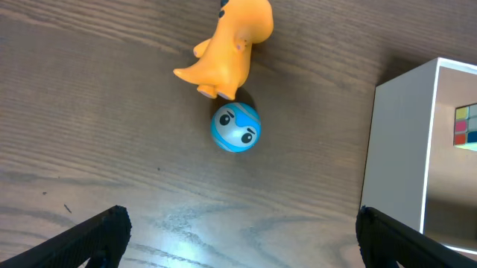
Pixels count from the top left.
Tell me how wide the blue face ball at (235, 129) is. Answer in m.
0.055 m or so.
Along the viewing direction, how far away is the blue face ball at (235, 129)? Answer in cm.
Roughly 25.9 cm.
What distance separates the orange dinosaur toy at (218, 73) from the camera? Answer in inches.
Around 10.5 in.
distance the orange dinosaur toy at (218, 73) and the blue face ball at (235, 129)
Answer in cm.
About 6.6 cm.
